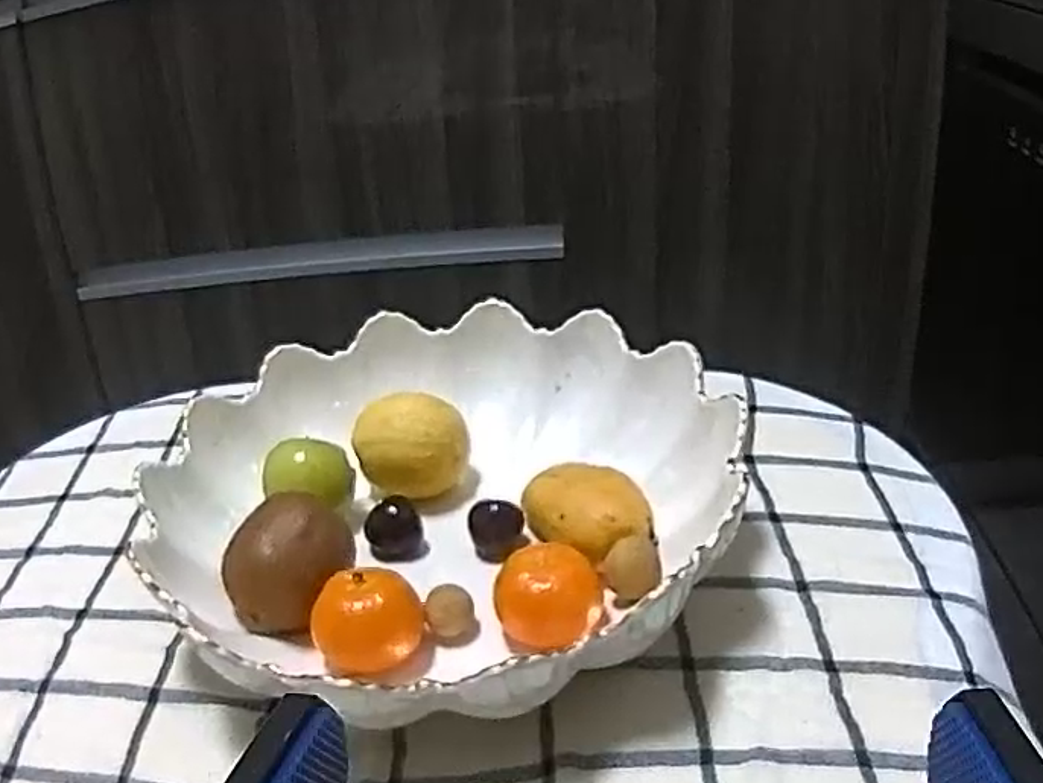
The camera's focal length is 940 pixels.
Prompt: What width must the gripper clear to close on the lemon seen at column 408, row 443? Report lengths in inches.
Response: 2.3 in

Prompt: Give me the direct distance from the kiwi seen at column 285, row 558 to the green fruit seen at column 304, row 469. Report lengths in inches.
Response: 2.7 in

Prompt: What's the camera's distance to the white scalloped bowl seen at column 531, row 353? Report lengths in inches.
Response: 20.7 in

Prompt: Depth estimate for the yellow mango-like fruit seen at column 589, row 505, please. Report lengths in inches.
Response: 16.5 in

